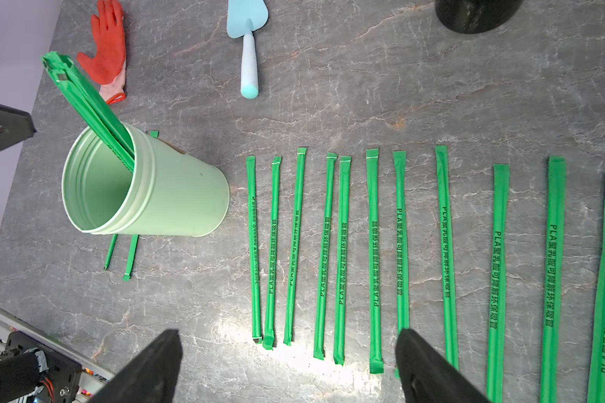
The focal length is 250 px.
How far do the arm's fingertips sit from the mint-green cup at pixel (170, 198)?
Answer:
229 millimeters
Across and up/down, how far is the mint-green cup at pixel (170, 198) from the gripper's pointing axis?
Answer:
129 millimeters left; 32 millimeters down
